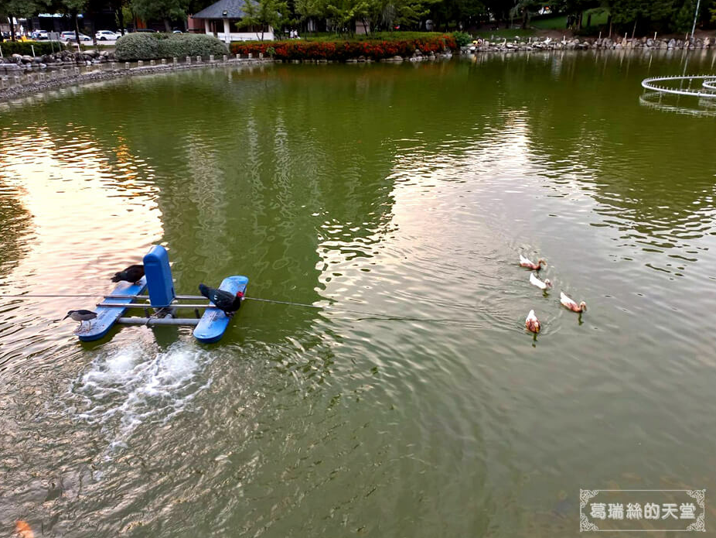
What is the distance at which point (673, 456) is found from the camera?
6490 millimetres

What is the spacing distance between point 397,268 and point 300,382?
403cm

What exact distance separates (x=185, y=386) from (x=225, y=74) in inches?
1657

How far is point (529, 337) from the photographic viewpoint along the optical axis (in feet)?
28.4

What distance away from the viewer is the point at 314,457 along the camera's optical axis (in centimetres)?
647

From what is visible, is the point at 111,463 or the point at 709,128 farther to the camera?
the point at 709,128

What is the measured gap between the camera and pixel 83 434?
6.70 metres

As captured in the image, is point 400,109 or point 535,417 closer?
point 535,417

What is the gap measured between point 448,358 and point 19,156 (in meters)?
18.8

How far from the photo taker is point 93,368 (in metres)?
7.95

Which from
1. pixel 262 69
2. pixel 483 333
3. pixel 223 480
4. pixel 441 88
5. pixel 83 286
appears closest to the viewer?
pixel 223 480

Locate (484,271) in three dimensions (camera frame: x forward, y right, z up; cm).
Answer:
(1067, 263, -5)

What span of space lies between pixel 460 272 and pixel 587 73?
37614 millimetres

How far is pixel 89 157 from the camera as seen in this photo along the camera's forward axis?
19154 mm

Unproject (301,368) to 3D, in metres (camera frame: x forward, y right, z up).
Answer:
(8.02, -0.87, -1.56)

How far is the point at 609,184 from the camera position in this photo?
51.6 feet

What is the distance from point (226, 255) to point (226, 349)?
148 inches

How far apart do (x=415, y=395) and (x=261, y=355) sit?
258 cm

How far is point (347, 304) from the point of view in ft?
31.8

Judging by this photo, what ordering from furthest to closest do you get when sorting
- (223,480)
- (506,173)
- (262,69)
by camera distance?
(262,69) → (506,173) → (223,480)

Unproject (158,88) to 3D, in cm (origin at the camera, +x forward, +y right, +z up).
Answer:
(3565, -1378, 1247)

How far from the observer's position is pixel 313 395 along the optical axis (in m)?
7.47

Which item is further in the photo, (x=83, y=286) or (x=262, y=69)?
(x=262, y=69)
